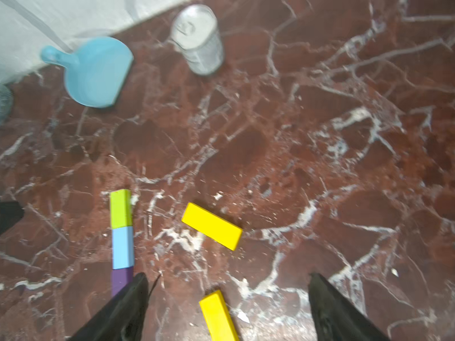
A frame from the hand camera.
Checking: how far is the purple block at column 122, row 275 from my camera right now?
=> It's about 0.306 m away.
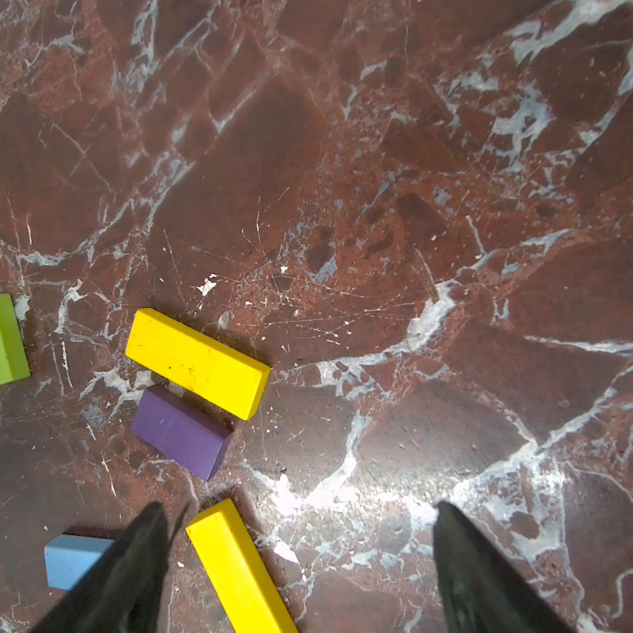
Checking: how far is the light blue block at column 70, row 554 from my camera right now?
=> It's about 0.267 m away.
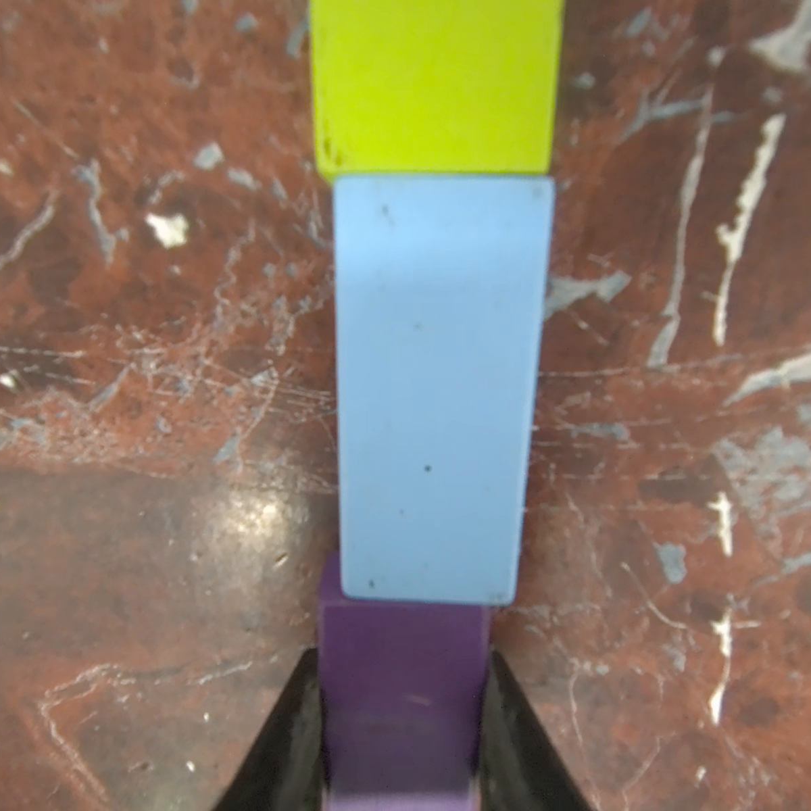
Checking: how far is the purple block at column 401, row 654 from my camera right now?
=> It's about 0.078 m away.
